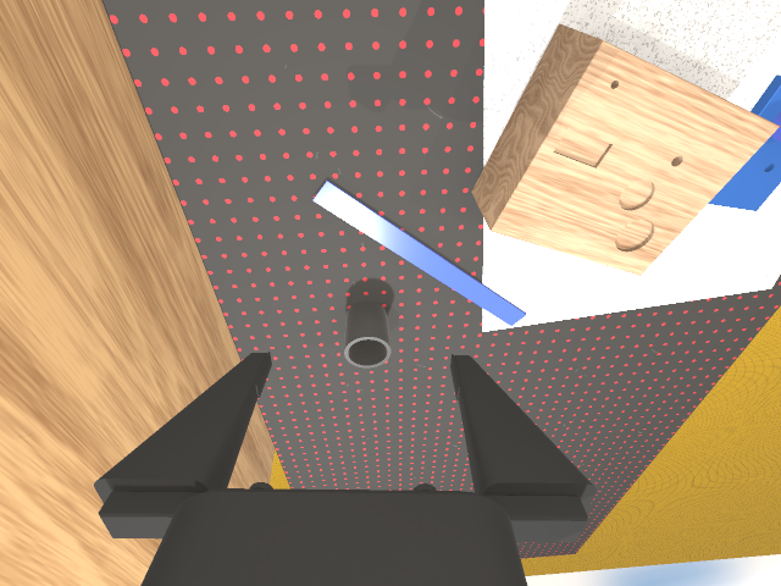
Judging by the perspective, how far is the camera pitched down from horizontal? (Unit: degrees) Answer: 49
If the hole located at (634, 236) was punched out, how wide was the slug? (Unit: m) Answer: 0.03
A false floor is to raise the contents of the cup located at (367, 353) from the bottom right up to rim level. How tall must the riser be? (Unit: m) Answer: 0.05
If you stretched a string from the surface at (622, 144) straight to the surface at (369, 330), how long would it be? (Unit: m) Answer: 0.25
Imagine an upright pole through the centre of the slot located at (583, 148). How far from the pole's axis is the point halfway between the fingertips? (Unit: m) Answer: 0.15
